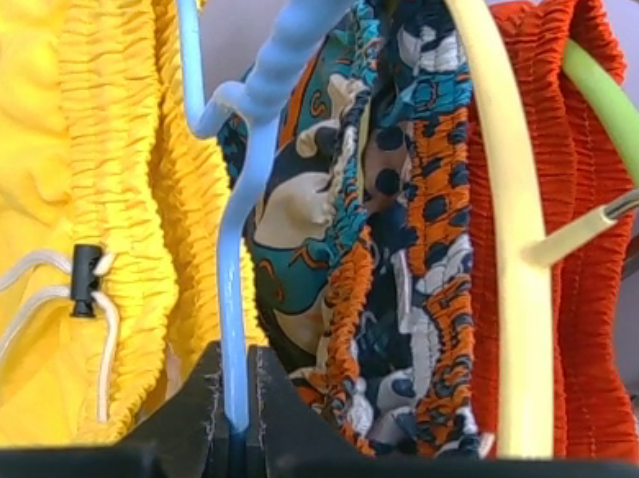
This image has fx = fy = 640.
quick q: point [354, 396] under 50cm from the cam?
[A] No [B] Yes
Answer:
[B]
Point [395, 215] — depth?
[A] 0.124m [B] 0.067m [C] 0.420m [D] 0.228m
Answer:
[D]
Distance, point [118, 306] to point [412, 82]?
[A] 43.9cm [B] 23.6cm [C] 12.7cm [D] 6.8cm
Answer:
[C]
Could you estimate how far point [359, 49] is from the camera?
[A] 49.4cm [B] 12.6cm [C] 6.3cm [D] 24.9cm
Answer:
[D]
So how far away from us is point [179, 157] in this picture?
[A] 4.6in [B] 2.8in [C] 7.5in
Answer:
[C]
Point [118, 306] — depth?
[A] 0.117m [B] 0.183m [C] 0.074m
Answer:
[B]
